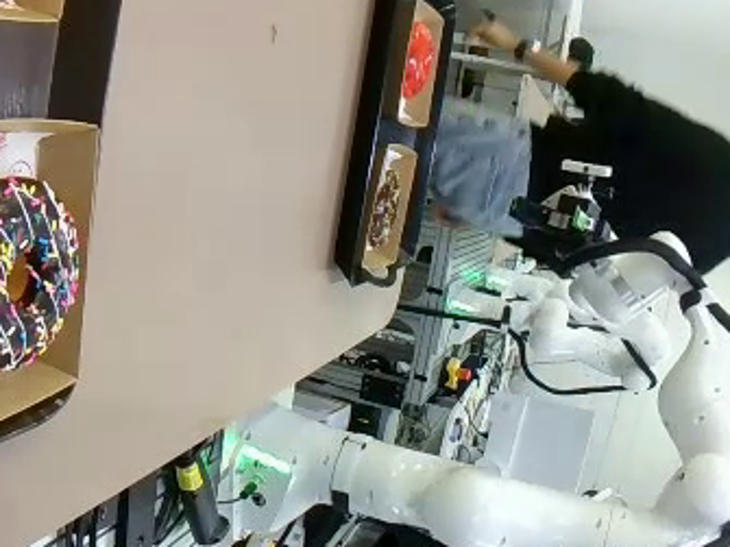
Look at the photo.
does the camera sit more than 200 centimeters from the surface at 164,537 No.
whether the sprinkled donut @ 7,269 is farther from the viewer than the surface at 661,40 No.
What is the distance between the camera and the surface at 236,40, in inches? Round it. Its depth is about 23 inches.
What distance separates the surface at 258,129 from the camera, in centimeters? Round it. It's 64 centimeters away.
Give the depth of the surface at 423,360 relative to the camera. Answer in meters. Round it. Close to 2.67 meters.
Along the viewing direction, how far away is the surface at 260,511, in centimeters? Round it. About 113 centimeters.
